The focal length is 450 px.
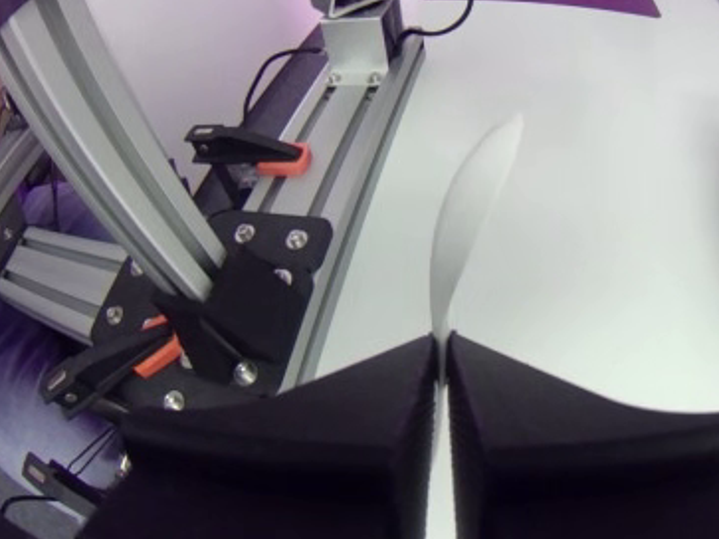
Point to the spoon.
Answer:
[470, 218]

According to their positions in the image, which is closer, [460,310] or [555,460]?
[555,460]

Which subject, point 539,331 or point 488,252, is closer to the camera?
point 539,331

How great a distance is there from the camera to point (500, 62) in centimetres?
42.7

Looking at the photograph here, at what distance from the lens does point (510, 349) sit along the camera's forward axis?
0.847 ft

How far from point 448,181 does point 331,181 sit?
0.093 meters

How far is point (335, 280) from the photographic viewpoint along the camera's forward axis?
29.9 cm

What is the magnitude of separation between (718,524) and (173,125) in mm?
1587

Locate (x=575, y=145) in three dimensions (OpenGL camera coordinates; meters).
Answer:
(0.181, 0.104, -0.339)

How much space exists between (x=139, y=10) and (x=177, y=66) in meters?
0.251

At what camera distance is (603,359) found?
0.784 ft

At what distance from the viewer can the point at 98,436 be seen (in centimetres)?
27.7

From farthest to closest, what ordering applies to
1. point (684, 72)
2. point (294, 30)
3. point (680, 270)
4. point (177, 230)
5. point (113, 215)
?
1. point (294, 30)
2. point (684, 72)
3. point (680, 270)
4. point (177, 230)
5. point (113, 215)

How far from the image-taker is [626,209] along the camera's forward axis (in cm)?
29.2

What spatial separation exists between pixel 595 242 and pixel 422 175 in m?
0.145

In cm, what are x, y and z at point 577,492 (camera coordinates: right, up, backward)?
(2.4, -2.7, -4.3)

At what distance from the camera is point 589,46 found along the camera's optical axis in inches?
16.60

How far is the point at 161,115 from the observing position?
131.3 cm
